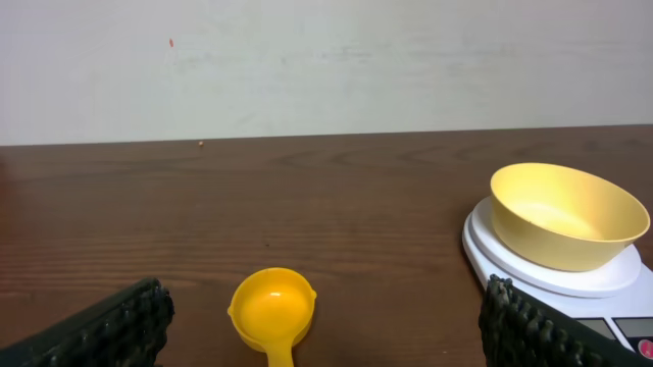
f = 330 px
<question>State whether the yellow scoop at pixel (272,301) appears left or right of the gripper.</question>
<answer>left</answer>
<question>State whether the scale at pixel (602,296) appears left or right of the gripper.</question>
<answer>right</answer>
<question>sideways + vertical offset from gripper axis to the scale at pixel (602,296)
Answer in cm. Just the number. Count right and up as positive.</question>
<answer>(22.1, -12.6)</answer>
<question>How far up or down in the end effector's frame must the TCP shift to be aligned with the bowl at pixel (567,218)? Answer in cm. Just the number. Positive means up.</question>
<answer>-10.0</answer>
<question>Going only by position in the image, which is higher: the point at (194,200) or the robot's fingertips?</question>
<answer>the point at (194,200)</answer>
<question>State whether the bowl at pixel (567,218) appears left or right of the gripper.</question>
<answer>right</answer>
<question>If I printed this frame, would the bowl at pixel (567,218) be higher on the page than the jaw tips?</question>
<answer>yes</answer>
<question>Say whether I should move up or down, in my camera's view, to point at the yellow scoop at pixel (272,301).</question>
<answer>down</answer>
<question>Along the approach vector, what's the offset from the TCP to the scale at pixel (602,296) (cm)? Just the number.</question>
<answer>12.8</answer>
